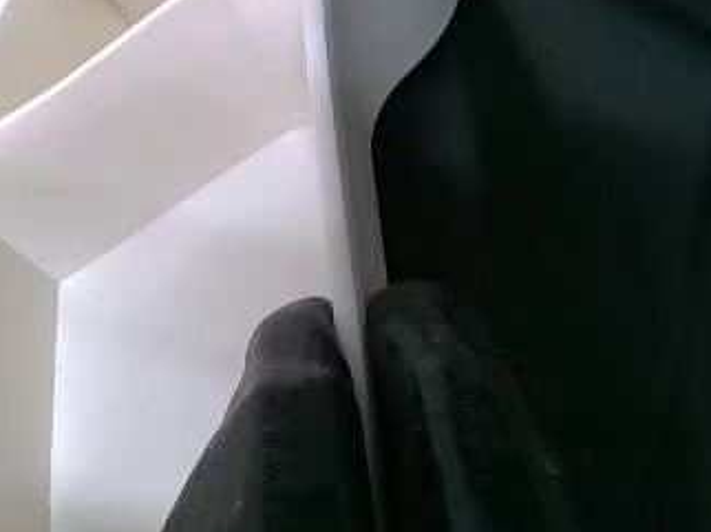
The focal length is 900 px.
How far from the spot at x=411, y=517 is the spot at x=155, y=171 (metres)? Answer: About 0.086 m.
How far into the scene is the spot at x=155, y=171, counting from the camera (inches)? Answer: About 5.4 in.
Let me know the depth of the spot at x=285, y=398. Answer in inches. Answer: About 2.8 in.
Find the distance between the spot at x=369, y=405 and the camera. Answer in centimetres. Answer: About 7.7 cm.
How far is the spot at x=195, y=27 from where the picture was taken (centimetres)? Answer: About 11.8 cm.
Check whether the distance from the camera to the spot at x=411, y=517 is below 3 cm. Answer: No.
